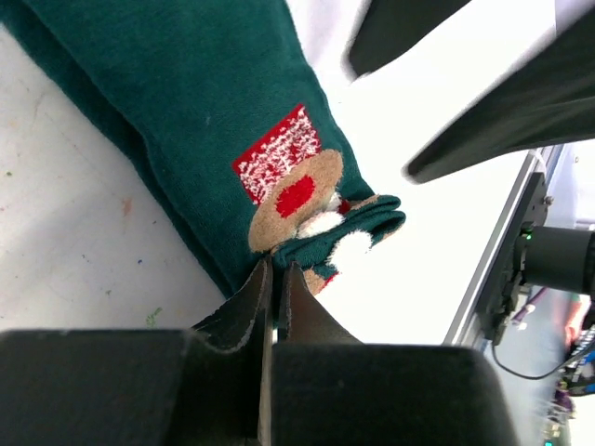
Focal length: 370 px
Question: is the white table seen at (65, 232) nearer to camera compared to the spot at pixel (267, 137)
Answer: yes

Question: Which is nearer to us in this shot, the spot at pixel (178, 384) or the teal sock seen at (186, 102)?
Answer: the spot at pixel (178, 384)

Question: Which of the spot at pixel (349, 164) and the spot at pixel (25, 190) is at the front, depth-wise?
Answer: the spot at pixel (25, 190)

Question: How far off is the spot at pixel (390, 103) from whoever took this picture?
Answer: 207 millimetres

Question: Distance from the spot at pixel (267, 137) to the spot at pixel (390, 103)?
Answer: 105 millimetres

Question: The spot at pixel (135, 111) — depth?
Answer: 105 millimetres

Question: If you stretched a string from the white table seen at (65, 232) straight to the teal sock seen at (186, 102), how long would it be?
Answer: 52 millimetres

